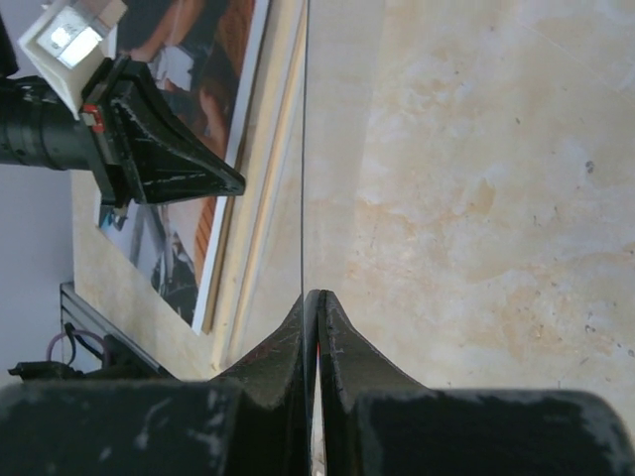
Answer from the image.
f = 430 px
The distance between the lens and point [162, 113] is 31.7 centimetres.
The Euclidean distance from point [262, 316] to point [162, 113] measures 19.5 centimetres.
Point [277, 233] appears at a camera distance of 37.5 centimetres.
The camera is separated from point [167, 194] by 35.2 centimetres.
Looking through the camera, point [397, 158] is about 28.5 centimetres away.
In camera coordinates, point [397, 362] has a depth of 30.0 centimetres.
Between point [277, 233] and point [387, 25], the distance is 18.4 centimetres.
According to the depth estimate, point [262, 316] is 40.0 centimetres from the camera.
